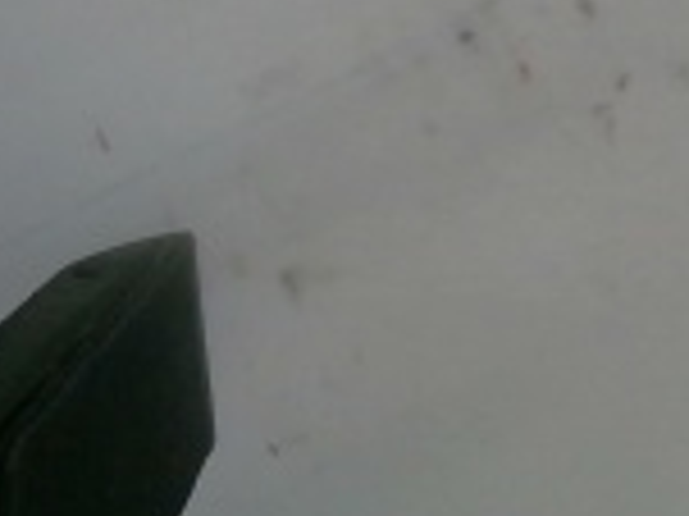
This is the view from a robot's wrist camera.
Question: Give an estimate of the distance between the surface at x=504, y=61 and the sheet @ x=627, y=426. Report lengths in m.
Answer: 0.100 m

Question: Could you estimate how far the sheet @ x=627, y=426 is from the camera? Report lengths in m.
Answer: 0.253 m

Question: Camera distance of the surface at x=349, y=367? Report lengths in m.
Answer: 0.256 m

Question: If I drew a straight line from the surface at x=631, y=472 to the surface at x=362, y=385, how long would it be? Report lengths in m.
Answer: 0.074 m

Question: Tell me how far it is between the surface at x=15, y=134 and the surface at x=285, y=75. Report lengths in m.
Answer: 0.067 m

